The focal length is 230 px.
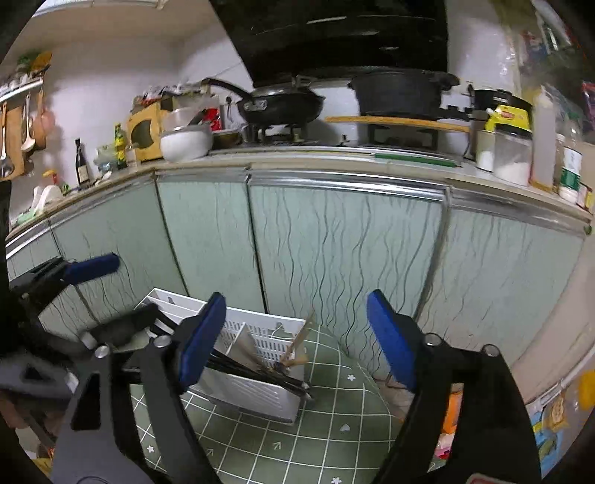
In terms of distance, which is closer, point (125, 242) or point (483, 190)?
point (483, 190)

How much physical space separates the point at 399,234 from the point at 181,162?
65.2cm

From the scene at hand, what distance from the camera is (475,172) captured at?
356mm

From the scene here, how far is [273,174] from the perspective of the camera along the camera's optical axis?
50.9 centimetres

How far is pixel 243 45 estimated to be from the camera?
73.1 cm

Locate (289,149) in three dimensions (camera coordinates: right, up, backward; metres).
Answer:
(-0.014, 0.225, -0.553)

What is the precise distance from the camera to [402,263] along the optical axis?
0.452 meters

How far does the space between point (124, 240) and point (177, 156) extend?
35.9 cm

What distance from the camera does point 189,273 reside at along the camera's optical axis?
2.880 feet

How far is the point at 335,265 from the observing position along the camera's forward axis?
21.02 inches

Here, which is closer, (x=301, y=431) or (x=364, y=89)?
(x=301, y=431)

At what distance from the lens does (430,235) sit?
398 millimetres

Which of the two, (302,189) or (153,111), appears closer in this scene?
(302,189)

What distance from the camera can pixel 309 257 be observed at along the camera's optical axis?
1.840ft

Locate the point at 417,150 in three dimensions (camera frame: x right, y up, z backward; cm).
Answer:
(32.3, 23.0, -51.3)

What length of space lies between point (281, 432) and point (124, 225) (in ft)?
2.559

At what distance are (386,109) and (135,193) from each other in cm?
85.9

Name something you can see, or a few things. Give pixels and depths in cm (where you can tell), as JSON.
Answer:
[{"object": "chopsticks", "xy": [294, 357]}, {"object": "caddy", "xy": [260, 391], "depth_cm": 21.5}]
